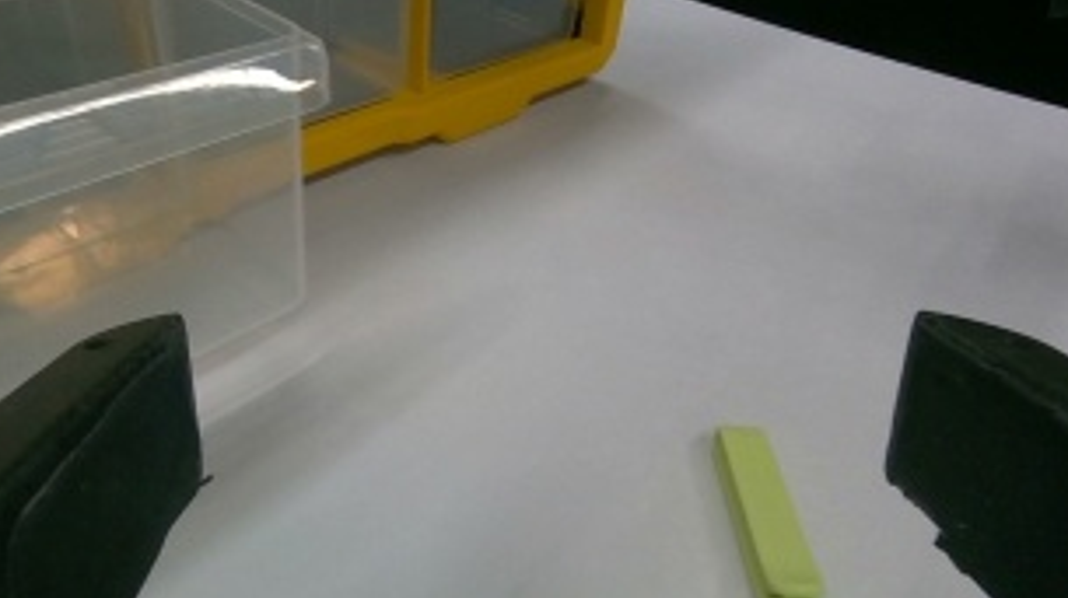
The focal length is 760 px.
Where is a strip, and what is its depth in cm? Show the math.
Pixel: (775, 536)
Endpoints: (742, 550), (801, 527)
Span in pixels = sqrt((801 - 742)^2 + (550 - 527)^2) = 63 px
Actual span ≈ 1.6 cm
Distance from the camera = focal length * actual span / span in pixels = 760 * 1.6 / 63 = 19.3 cm
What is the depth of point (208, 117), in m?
0.156
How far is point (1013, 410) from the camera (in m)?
0.073
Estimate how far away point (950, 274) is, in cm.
29.9
